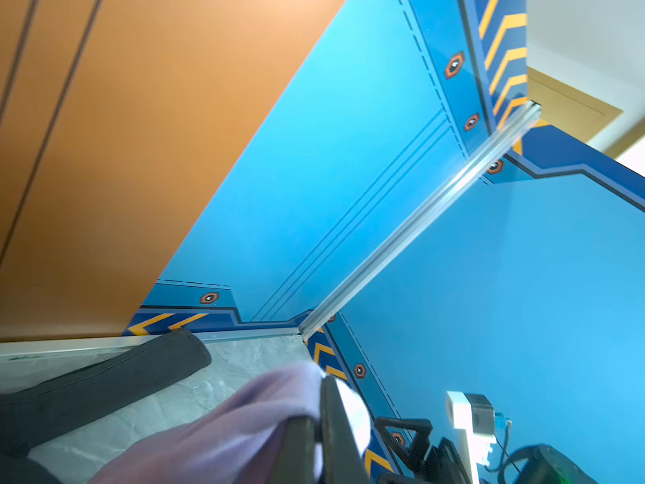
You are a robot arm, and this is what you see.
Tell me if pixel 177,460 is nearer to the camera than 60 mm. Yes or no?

No

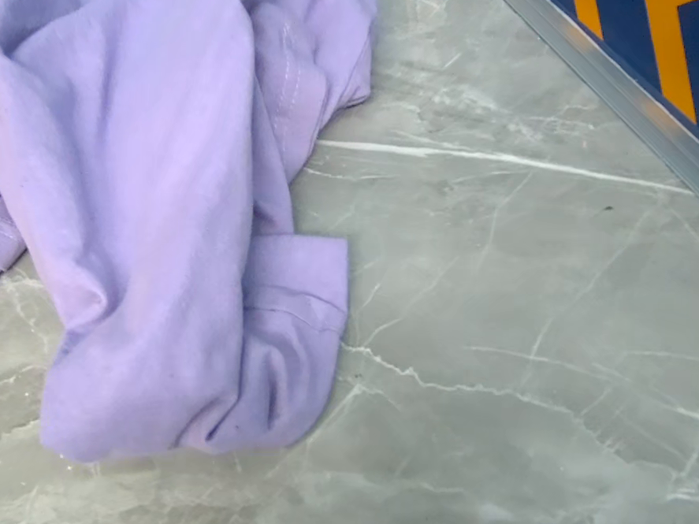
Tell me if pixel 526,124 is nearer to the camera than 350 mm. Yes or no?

Yes

